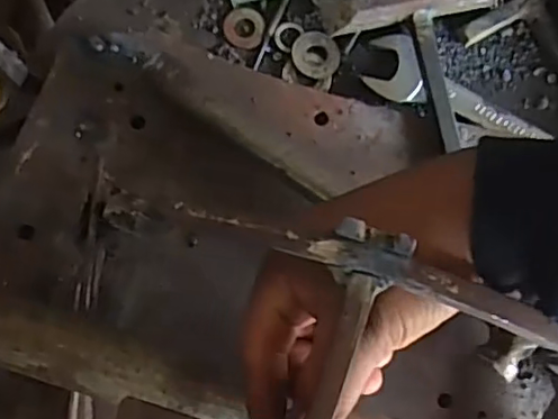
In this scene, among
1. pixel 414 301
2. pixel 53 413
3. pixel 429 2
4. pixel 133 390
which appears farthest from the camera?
pixel 429 2

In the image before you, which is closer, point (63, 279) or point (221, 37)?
point (63, 279)

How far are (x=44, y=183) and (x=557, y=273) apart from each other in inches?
9.96

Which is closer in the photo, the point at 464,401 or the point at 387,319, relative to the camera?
the point at 387,319

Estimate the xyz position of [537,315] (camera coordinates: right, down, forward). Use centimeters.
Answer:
(9.2, 3.8, 23.4)

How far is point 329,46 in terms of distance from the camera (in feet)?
1.27

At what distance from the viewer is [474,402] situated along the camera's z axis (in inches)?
13.26

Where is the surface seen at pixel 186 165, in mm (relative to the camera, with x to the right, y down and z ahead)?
(-48, -23, 359)

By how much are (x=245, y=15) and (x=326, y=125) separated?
8.4cm

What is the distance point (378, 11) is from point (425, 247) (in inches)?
6.82

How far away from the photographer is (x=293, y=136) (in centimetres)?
36.1

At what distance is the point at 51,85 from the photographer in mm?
364

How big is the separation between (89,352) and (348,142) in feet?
0.55

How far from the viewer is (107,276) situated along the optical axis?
34.5cm

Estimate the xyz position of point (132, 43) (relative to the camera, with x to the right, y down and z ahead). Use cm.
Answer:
(-7.7, -8.7, 37.0)

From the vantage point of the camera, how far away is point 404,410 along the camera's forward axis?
0.33 meters

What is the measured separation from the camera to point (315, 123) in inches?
14.31

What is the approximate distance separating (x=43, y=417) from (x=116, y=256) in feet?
0.28

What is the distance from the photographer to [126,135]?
359 millimetres

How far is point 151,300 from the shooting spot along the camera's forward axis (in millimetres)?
345

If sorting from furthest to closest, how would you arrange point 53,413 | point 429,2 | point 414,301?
point 429,2 > point 53,413 > point 414,301

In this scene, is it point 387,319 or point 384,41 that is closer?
point 387,319

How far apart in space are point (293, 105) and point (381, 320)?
0.16 m
